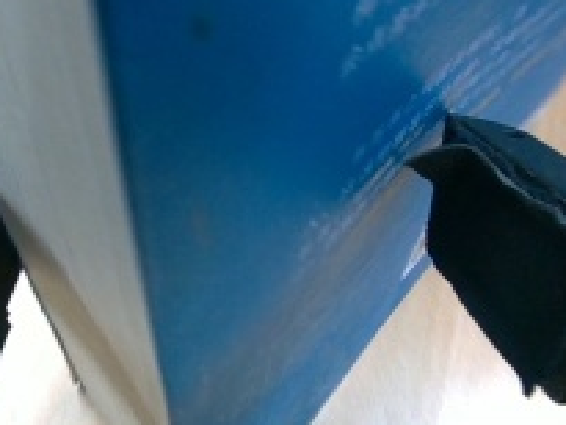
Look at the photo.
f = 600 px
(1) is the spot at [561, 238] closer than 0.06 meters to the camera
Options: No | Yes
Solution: No
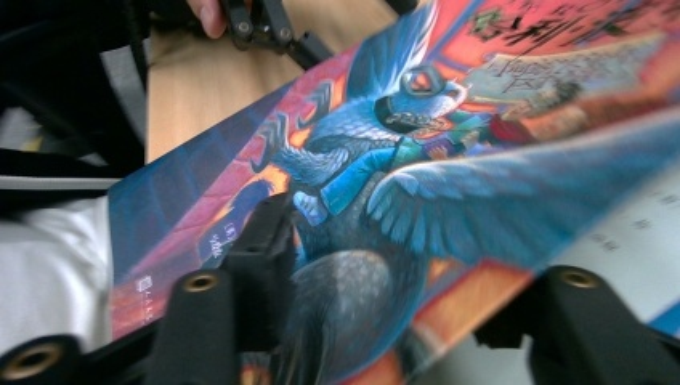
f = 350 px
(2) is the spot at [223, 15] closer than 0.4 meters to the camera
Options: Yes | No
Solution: Yes
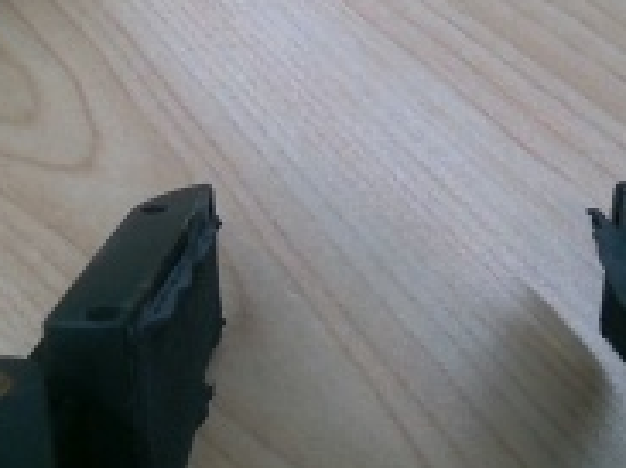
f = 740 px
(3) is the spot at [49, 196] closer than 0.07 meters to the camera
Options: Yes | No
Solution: No
